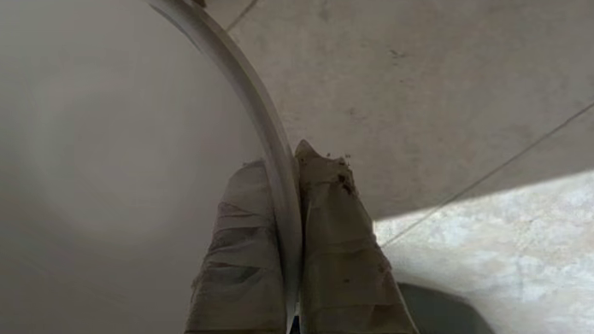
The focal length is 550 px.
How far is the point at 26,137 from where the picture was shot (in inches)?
5.71

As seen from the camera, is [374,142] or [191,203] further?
[374,142]

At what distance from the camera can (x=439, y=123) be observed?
2.185 feet

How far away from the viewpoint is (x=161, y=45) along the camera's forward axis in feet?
0.432

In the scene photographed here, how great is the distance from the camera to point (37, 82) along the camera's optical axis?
139mm

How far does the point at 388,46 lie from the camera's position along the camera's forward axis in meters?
0.643

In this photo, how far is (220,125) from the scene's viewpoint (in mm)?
138

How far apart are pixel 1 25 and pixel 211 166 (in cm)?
6.1

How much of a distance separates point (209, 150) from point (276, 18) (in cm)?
53.6

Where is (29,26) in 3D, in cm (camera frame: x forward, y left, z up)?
(12.8, 6.4, 3.3)

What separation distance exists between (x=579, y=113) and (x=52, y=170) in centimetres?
61.7

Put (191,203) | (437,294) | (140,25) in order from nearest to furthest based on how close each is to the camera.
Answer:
(140,25)
(191,203)
(437,294)

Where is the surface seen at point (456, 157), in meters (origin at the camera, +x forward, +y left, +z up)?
(0.678, -0.188, 0.010)

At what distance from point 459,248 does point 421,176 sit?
112mm

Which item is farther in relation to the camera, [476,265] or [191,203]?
[476,265]

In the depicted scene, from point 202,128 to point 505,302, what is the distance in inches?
27.78

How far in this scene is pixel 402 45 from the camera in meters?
0.640

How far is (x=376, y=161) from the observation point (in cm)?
69.5

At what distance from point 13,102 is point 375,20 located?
1.770 ft

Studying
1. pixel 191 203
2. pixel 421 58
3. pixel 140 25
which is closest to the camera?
pixel 140 25

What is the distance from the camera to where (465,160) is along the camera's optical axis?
2.221ft

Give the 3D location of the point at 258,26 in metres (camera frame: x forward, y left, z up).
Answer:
(0.657, 0.047, 0.164)

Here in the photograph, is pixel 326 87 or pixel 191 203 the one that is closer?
pixel 191 203
